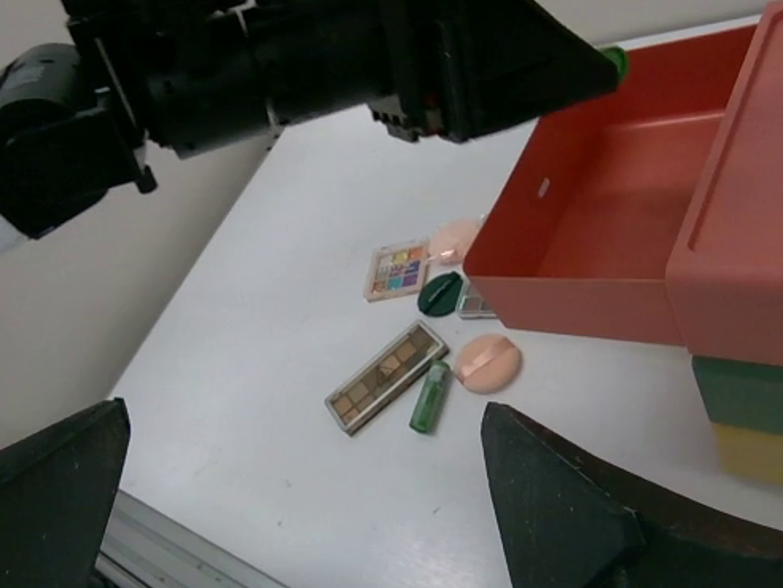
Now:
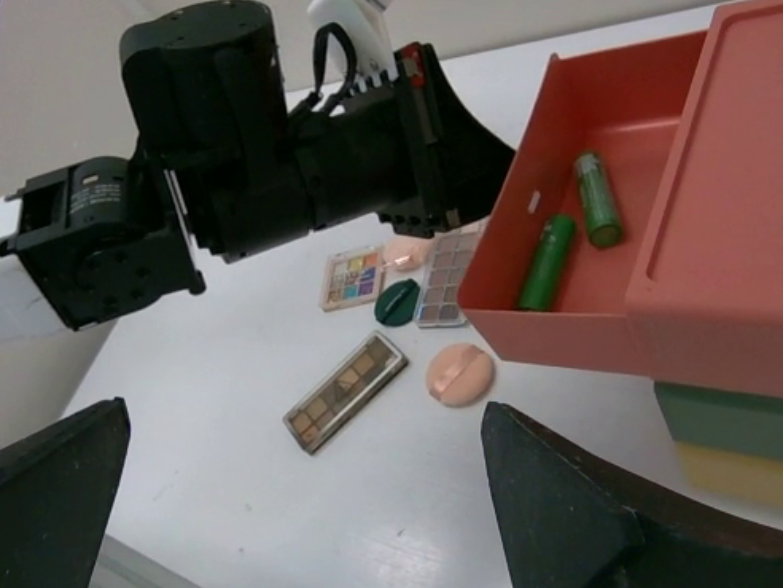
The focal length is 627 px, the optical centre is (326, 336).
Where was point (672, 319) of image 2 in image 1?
[713, 287]
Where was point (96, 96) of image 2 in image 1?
hidden
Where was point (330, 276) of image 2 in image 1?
[375, 268]
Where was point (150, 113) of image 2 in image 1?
moved
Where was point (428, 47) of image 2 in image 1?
moved
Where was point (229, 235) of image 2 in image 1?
moved
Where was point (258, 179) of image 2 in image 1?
moved
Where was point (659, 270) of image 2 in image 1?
[701, 242]
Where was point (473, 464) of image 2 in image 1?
hidden
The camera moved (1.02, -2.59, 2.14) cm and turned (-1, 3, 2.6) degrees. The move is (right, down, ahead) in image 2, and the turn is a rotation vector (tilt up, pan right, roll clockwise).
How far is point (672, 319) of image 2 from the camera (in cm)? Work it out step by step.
Same point in image 1: (713, 287)
Lens distortion: small
With the camera's turn undone = (713, 287) rotated by (1, -3, -2.6) degrees = (667, 261)
Disparity in y = 261 - 319 = -58 px
Pixels from centre = 261 - 336 = -75 px
Depth = (focal length * move down - pixels from centre * move ahead) / disparity = (627 * (-2.59) - (-75) * 2.14) / (-58) = (-1623.93 - (-160.5)) / (-58) = -1463.43 / (-58) = 25.2 cm
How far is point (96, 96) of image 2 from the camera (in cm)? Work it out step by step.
Same point in image 1: hidden, so can't triangulate
Depth: about 92.2 cm
